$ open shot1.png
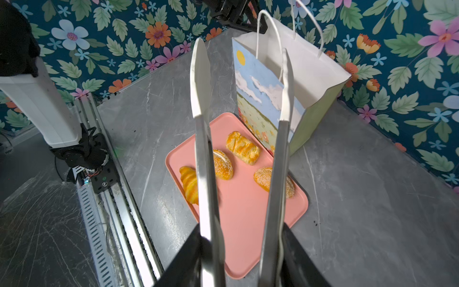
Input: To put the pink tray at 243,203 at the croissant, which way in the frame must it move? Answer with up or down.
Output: Up.
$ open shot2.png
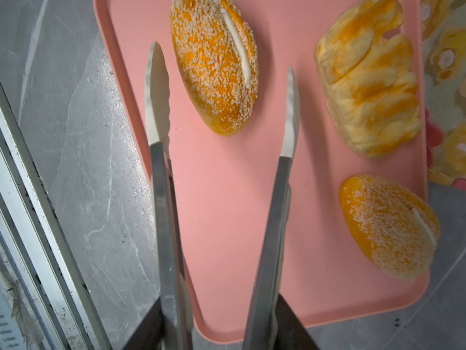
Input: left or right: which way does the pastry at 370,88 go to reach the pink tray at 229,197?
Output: Left.
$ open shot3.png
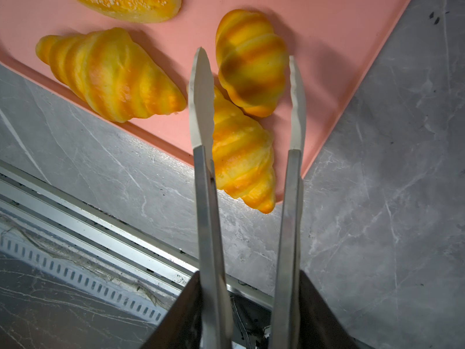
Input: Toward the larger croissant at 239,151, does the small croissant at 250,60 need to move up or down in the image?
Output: Down.
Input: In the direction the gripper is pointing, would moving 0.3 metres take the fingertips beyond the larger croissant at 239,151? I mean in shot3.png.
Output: Yes.
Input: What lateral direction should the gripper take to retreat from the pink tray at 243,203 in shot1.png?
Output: Left.
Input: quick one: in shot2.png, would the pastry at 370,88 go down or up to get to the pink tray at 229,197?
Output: Down.
